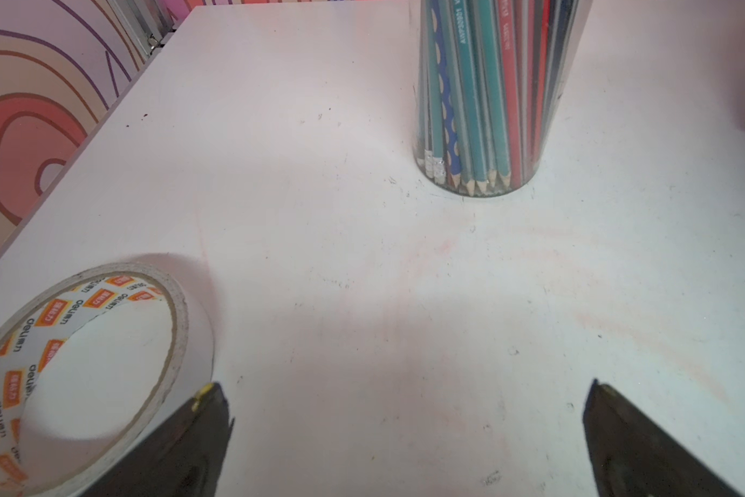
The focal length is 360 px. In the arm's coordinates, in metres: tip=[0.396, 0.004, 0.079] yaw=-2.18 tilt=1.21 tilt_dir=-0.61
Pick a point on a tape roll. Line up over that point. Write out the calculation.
Tape roll: pixel (13, 470)
Going straight down, the gripper lands at: (405, 454)
Gap right in the picture ≈ -0.152 m
Gap up in the picture ≈ -0.005 m
Picture right, in the arm's axes = (cos(yaw), sin(yaw)) = (cos(-2.18), sin(-2.18)) = (-0.572, -0.820)
Picture up, in the arm's axes = (-sin(yaw), cos(yaw)) = (0.820, -0.572)
Move = gap right · picture right + gap up · picture up = -0.152 · (-0.572, -0.820) + (-0.005) · (0.820, -0.572) = (0.083, 0.127) m
Goal = tip + move = (0.396, 0.004) + (0.083, 0.127) = (0.479, 0.131) m
Distance to move = √(0.083² + 0.127²) = 0.152 m
Lined up before the move (within 0.02 m)? 0.152 ≥ 0.02, so no
